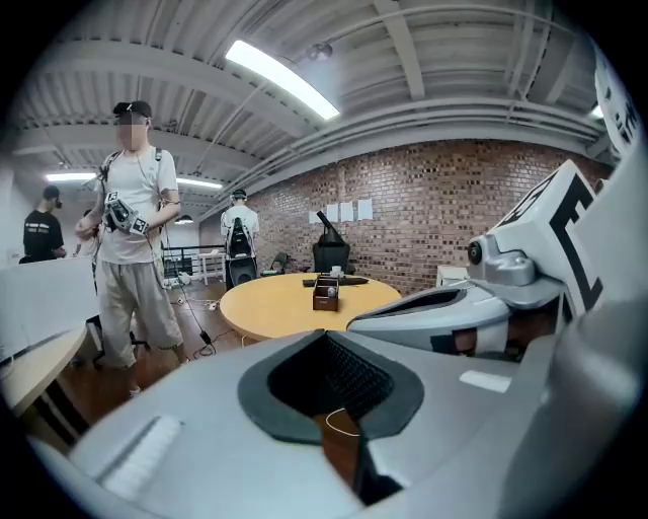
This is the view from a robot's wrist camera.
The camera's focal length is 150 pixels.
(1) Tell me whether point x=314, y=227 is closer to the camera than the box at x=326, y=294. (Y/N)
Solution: N
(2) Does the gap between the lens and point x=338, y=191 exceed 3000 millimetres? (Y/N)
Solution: N
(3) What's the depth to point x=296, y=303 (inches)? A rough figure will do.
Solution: 27
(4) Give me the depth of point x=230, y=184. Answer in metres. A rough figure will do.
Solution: 3.52
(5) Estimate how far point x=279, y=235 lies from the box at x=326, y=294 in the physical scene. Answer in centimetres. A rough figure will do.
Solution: 281
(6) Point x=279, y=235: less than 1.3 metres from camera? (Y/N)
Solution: N
